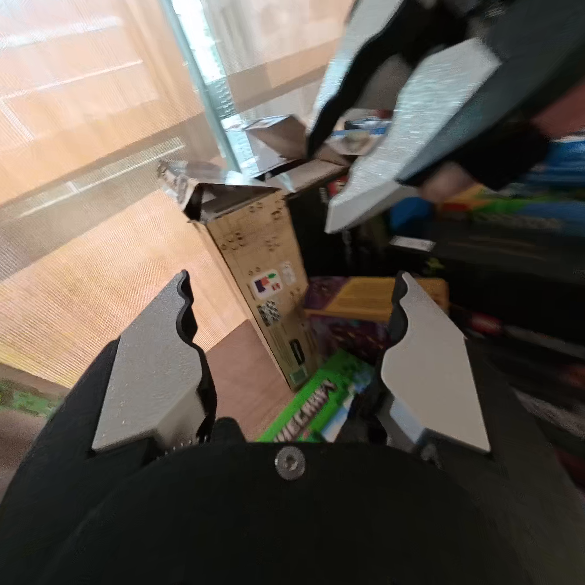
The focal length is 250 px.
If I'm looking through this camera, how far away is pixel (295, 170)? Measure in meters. Around 0.29 m.
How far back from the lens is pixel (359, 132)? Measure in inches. Around 10 in.
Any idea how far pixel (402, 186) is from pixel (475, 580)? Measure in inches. Around 4 in.
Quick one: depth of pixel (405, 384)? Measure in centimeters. Around 7 cm.
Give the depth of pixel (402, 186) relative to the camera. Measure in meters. Around 0.10 m.
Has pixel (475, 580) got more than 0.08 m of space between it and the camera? No.
